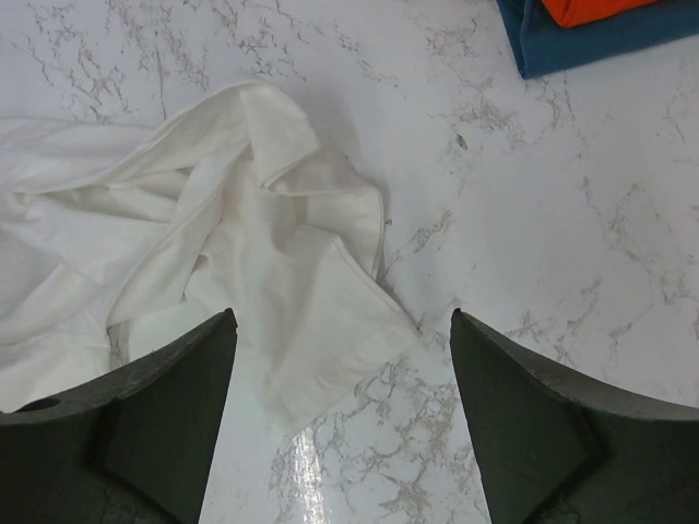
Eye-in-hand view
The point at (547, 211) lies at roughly twelve inches from the camera.
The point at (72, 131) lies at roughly fifteen inches from the camera.
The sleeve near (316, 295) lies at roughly thirteen inches from the camera.
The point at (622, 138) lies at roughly twelve inches from the camera.
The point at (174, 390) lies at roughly four inches from the camera.
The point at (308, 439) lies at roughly twelve inches from the camera.
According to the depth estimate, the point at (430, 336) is twelve inches from the camera.
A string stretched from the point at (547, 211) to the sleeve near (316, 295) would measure seven inches.
